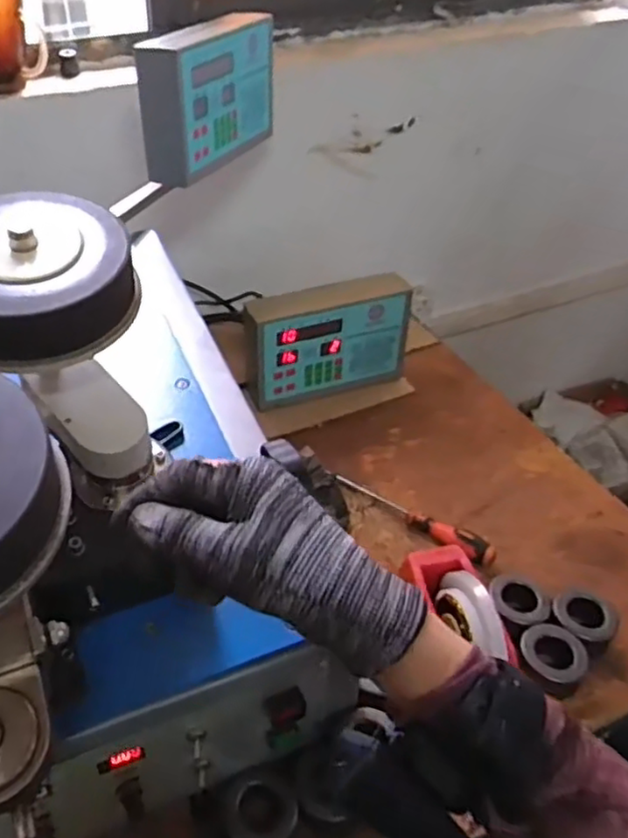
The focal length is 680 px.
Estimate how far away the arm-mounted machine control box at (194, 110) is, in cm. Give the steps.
Endpoints: (198, 23), (198, 181)
True size ~ 19.8 cm
Size in the image = 181 - 23 = 158 px
Distance = focal length * true size / size in the image = 680 * 19.8 / 158 = 85.2 cm
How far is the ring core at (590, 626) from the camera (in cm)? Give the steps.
Endpoints: (559, 594), (612, 643)
True size ~ 7.3 cm
Size in the image = sqrt((612 - 559)**2 + (643 - 594)**2) = 72 px
Distance = focal length * true size / size in the image = 680 * 7.3 / 72 = 68.9 cm
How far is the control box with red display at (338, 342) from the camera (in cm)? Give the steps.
Endpoints: (248, 358), (409, 325)
True size ~ 23.3 cm
Size in the image = sqrt((409 - 248)**2 + (358 - 325)**2) = 164 px
Distance = focal length * true size / size in the image = 680 * 23.3 / 164 = 96.6 cm
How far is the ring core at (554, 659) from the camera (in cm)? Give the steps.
Endpoints: (524, 629), (582, 682)
True size ~ 7.6 cm
Size in the image = sqrt((582 - 524)**2 + (682 - 629)**2) = 79 px
Distance = focal length * true size / size in the image = 680 * 7.6 / 79 = 65.4 cm
